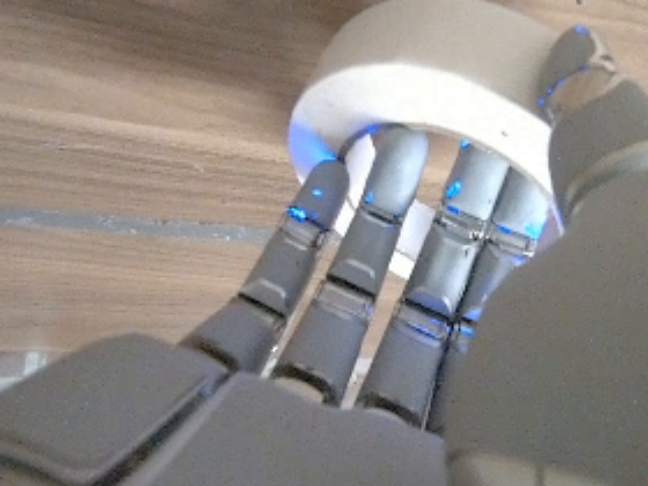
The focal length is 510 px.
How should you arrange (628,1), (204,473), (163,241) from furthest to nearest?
(163,241)
(628,1)
(204,473)

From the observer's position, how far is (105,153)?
10.38 inches

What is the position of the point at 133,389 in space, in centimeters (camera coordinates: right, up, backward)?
(-2.4, -1.8, -7.0)

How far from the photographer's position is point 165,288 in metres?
0.40

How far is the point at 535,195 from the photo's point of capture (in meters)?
0.14

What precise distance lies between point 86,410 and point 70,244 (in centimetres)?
30.3

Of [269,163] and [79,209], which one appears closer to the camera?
[269,163]

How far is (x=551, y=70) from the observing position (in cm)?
11.3

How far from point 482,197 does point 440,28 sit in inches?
1.65

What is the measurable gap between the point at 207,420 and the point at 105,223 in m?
0.28

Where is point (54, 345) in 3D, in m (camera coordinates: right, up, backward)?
(-0.242, -0.090, -0.514)

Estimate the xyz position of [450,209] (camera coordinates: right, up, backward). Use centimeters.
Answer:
(3.6, 0.9, -14.2)

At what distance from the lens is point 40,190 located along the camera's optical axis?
0.29 metres

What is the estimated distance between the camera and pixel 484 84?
0.12 metres

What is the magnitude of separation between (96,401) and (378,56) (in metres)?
0.10

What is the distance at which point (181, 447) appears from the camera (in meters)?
0.06

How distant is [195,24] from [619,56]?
16.5cm

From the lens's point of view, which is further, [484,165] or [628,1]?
[628,1]

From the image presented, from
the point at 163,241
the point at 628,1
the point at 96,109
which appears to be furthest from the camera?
the point at 163,241

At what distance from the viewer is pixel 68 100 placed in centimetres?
23.5

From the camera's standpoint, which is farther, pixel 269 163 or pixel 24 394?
pixel 269 163

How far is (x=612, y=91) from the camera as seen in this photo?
90 mm

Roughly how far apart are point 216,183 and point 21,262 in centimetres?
15.9
